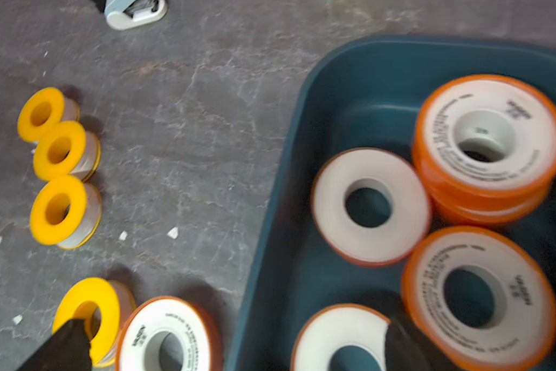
how far do I still have to push forward to be even with the yellow roll located at column 103, row 296
(a) 6.5 centimeters (b) 13.2 centimeters
(b) 13.2 centimeters
To grab the yellow roll located at column 103, row 296, do I steer left or right?
(a) left (b) right
(a) left
